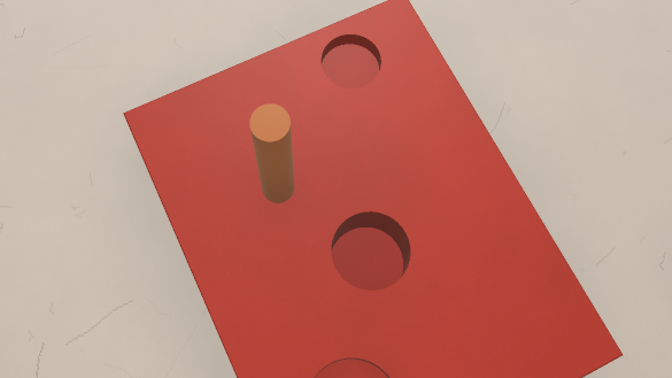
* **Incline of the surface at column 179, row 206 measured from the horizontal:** 0°
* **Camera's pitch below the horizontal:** 73°
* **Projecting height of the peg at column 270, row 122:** 6.6 centimetres
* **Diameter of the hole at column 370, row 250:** 2.9 centimetres
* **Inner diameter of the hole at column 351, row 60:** 2.4 centimetres
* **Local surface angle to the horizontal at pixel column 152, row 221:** 0°
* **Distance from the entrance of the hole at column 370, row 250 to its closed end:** 2.4 centimetres
